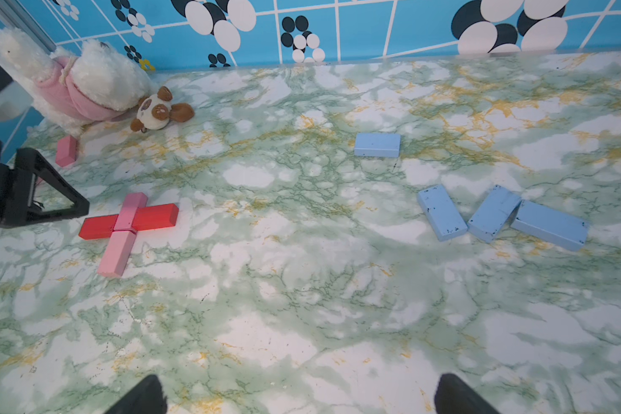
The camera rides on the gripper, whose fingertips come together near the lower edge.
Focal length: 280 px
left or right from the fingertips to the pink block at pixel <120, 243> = left
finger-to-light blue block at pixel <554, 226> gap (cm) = 34
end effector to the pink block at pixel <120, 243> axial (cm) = 28
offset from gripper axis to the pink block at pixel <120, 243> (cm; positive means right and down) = [-24, 11]
